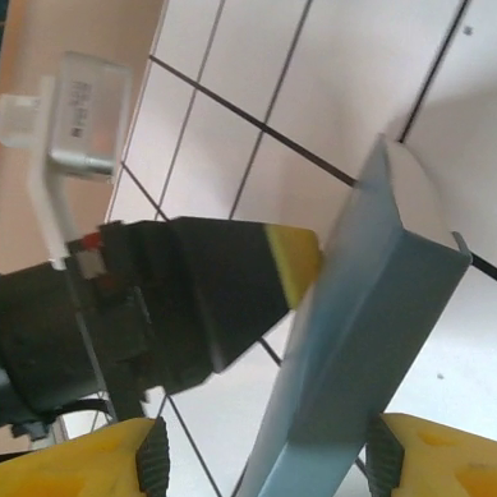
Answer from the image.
Are my finger tips less than 5 cm off from the teal book @ column 340, row 327? (Y/N) Y
